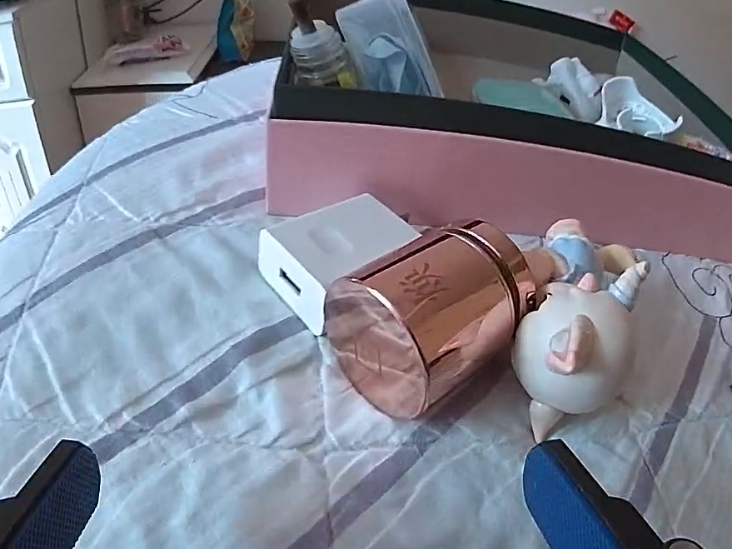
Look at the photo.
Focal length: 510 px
<question>If this image were projected onto a thin screen and watched from in front of the screen, would the pig figurine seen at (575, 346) appear to the left or right of the rose-gold metal canister?</question>
<answer>right</answer>
<question>If the pig figurine is the target, which direction of camera turn would correct the aim, right or left?</question>
<answer>right</answer>
<question>If a horizontal line swept up the image from its bottom edge, which would it touch first, the small bottle seen at (320, 53) or the pig figurine?</question>
<answer>the pig figurine</answer>
<question>Which of the rose-gold metal canister or the small bottle seen at (320, 53) would a wiper moving downward from the image's top border reach sooner?</question>
<answer>the small bottle</answer>
